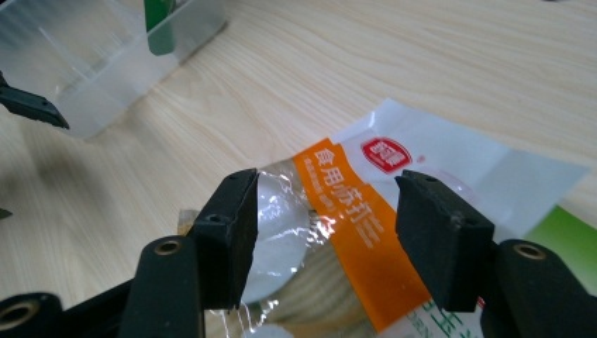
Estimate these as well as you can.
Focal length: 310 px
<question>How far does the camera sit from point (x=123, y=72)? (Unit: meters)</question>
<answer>Around 0.30 m.</answer>
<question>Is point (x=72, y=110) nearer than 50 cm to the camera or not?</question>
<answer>Yes.</answer>
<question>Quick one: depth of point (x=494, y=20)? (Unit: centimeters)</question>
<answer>Somewhere near 25 cm.</answer>
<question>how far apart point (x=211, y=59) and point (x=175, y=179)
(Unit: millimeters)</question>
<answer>They're about 145 mm apart.</answer>
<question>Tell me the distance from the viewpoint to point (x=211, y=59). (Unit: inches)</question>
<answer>13 in or so.</answer>
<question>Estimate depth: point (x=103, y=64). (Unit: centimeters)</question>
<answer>That's 39 cm.</answer>
